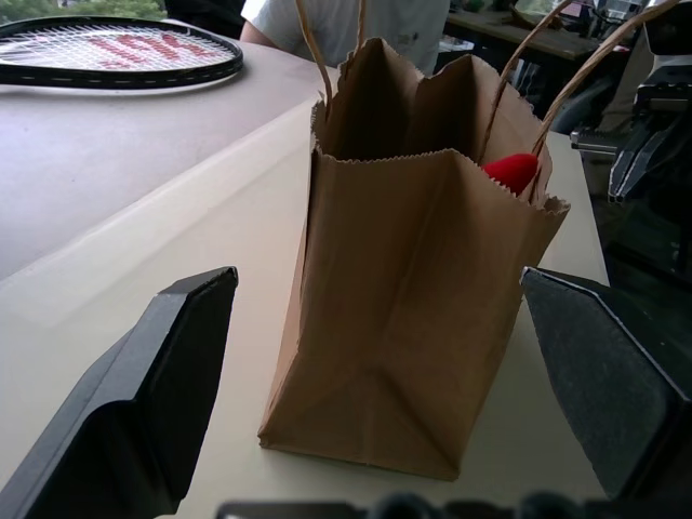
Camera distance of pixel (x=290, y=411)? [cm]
19.4 cm
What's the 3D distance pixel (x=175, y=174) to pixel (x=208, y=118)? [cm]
13.3 cm
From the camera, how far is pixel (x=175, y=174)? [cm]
37.0 cm
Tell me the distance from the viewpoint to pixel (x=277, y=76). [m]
0.641 m
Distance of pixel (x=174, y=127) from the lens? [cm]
44.0 cm
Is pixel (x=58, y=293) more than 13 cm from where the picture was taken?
yes
